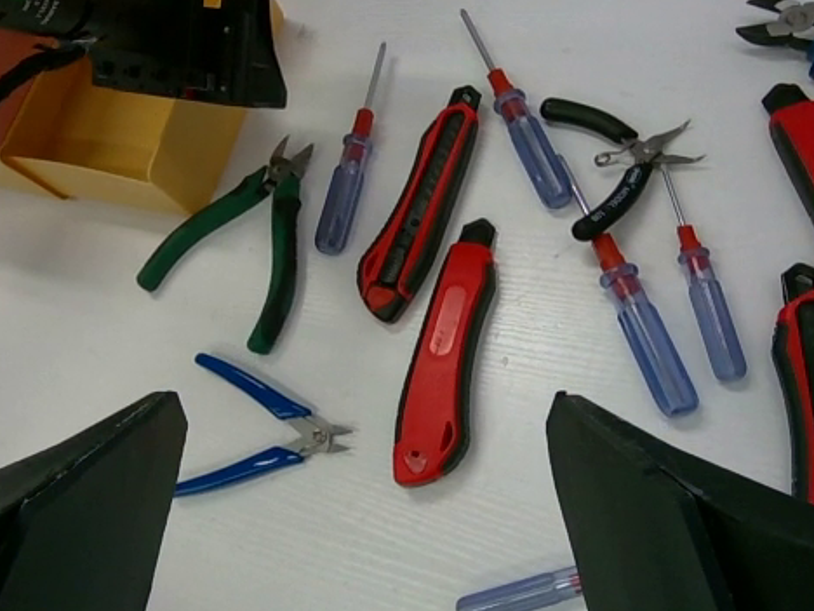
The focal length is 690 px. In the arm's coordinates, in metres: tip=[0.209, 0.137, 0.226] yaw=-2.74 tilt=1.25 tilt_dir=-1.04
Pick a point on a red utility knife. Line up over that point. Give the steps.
Red utility knife: at (433, 436)
Spot straight below the gripper: (529, 504)
Offset right in the image ≈ -0.043 m
Offset up in the image ≈ 0.035 m
Image right, in the arm's axes = (cos(yaw), sin(yaw)) = (cos(-2.74), sin(-2.74)) = (-0.920, -0.391)
Image up, in the arm's axes = (-sin(yaw), cos(yaw)) = (0.391, -0.920)
Move = offset right × image right + offset up × image up = -0.043 × (-0.920, -0.391) + 0.035 × (0.391, -0.920) = (0.053, -0.015) m
New position = tip + move = (0.209, 0.137) + (0.053, -0.015) = (0.262, 0.122) m
Length of the move = √(0.053² + (-0.015)²) = 0.055 m
Already lined up (within 0.02 m)? 0.055 ≥ 0.02, so no
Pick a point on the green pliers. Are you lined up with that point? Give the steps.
Green pliers: at (280, 180)
Spot straight below the gripper: (529, 504)
Offset right in the image ≈ -0.146 m
Offset up in the image ≈ 0.219 m
Image right, in the arm's axes = (cos(yaw), sin(yaw)) = (cos(-2.74), sin(-2.74)) = (-0.920, -0.391)
Image up, in the arm's axes = (-sin(yaw), cos(yaw)) = (0.391, -0.920)
Move = offset right × image right + offset up × image up = -0.146 × (-0.920, -0.391) + 0.219 × (0.391, -0.920) = (0.220, -0.144) m
New position = tip + move = (0.209, 0.137) + (0.220, -0.144) = (0.429, -0.007) m
Length of the move = √(0.220² + (-0.144)²) = 0.263 m
Lined up (within 0.02 m)? 0.263 ≥ 0.02, so no
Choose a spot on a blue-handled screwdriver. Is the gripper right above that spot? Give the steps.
Blue-handled screwdriver: at (543, 166)
Spot straight below the gripper: (529, 504)
Offset right in the image ≈ 0.027 m
Offset up in the image ≈ 0.185 m
Image right, in the arm's axes = (cos(yaw), sin(yaw)) = (cos(-2.74), sin(-2.74)) = (-0.920, -0.391)
Image up, in the arm's axes = (-sin(yaw), cos(yaw)) = (0.391, -0.920)
Move = offset right × image right + offset up × image up = 0.027 × (-0.920, -0.391) + 0.185 × (0.391, -0.920) = (0.047, -0.181) m
New position = tip + move = (0.209, 0.137) + (0.047, -0.181) = (0.256, -0.044) m
Length of the move = √(0.047² + (-0.181)²) = 0.187 m
Lined up (within 0.02 m)? 0.187 ≥ 0.02, so no
